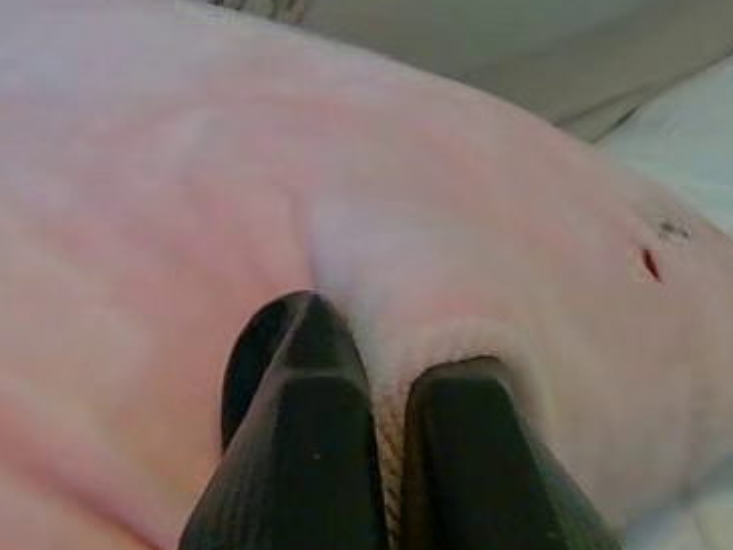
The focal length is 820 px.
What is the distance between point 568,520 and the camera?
6.6 centimetres

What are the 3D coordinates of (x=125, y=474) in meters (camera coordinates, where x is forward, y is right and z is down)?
(0.093, -0.028, 0.023)

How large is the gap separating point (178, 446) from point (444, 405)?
0.131 ft

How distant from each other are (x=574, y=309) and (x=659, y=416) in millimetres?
32

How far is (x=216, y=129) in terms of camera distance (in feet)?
0.477

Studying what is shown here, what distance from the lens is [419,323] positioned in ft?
0.287

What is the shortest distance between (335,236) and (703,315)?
0.333 feet

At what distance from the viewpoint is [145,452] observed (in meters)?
0.097

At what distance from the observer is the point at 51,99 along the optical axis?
153 millimetres

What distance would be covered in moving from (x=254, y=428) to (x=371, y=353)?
0.74 inches

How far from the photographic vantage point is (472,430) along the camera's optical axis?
7.2 centimetres

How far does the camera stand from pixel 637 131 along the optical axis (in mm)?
564

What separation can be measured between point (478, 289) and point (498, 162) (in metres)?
0.070

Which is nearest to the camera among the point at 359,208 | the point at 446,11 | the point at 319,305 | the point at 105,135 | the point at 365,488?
the point at 365,488

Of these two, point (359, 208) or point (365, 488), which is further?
point (359, 208)

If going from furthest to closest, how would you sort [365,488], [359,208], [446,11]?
1. [446,11]
2. [359,208]
3. [365,488]

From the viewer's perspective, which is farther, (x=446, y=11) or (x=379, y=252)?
(x=446, y=11)

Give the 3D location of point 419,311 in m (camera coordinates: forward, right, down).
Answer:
(0.089, 0.006, 0.004)

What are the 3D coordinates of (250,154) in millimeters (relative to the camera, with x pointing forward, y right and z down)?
(140, -20, -21)

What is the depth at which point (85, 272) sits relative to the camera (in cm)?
12.4

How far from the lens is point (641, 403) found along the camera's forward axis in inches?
5.70
